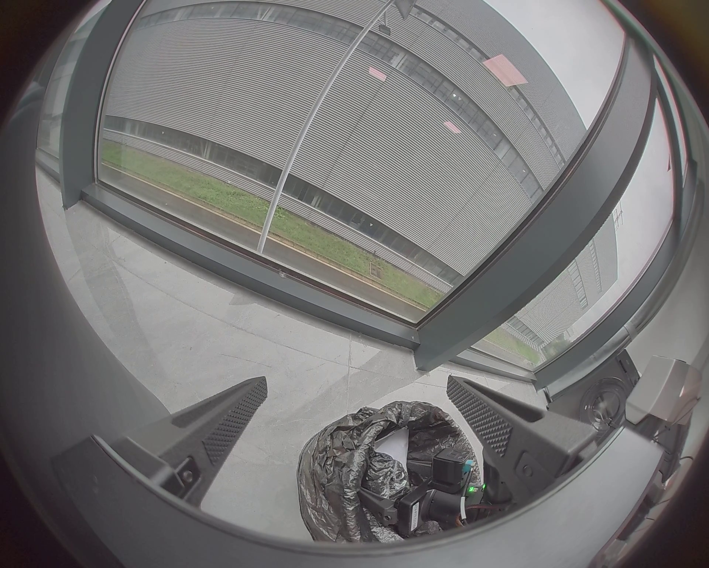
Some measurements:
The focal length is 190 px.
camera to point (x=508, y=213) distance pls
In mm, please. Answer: 429mm
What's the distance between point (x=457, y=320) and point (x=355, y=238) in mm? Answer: 397mm
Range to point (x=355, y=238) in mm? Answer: 497mm
